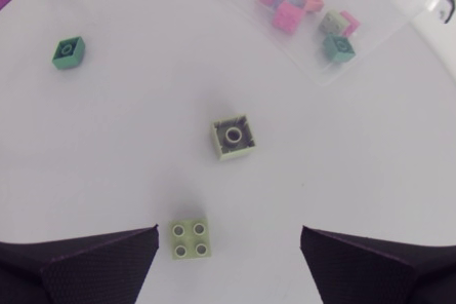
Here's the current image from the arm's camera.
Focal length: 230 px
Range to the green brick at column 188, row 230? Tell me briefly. Along the camera's viewing axis, the green brick at column 188, row 230 is 176 mm out.
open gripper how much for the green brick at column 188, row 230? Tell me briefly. The real-world width of the green brick at column 188, row 230 is close to 29 mm.
